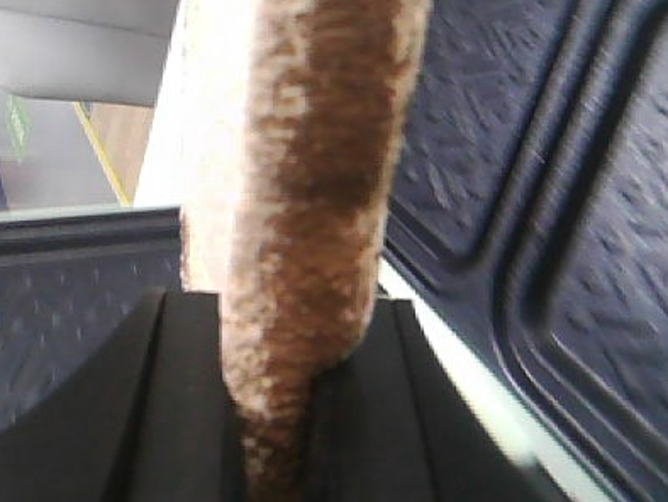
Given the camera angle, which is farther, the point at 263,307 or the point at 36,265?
the point at 36,265

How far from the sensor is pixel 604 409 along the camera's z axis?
0.235m

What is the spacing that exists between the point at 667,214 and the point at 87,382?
17.5 centimetres

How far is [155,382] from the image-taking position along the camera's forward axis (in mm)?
94

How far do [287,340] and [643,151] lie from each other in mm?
166

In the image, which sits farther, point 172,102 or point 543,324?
point 172,102

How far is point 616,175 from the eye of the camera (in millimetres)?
234

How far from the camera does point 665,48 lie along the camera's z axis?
0.724 feet

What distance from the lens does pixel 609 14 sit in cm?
23.3

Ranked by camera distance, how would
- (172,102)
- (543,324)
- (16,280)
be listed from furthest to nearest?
(172,102), (16,280), (543,324)

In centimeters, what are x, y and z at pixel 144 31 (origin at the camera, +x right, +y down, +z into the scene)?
(-31.6, -36.7, 135.1)

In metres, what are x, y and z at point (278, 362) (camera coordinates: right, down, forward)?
(-0.006, 0.012, 0.092)

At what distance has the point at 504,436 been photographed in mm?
256

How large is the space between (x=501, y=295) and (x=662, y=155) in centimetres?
6.7

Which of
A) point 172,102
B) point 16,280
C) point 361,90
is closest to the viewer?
point 361,90

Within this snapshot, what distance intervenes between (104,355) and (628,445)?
17.2 centimetres

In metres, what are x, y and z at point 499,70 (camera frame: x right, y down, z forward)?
(0.053, -0.058, 0.268)

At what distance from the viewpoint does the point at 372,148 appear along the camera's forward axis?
0.080 metres

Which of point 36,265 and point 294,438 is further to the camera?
point 36,265

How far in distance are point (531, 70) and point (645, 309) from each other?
7.9 centimetres

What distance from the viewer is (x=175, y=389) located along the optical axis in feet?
0.307

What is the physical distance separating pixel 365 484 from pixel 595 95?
185mm

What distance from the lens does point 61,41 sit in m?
1.270
